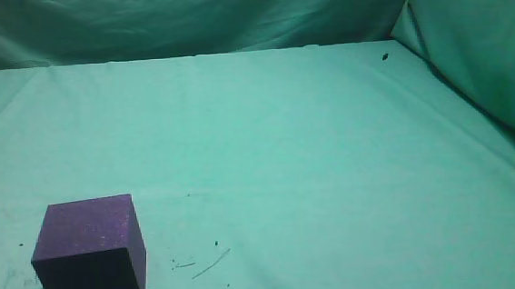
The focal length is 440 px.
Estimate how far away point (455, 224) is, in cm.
32.9
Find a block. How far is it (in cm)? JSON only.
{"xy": [89, 258], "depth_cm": 26.2}
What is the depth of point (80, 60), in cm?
66.3
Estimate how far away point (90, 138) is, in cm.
47.3
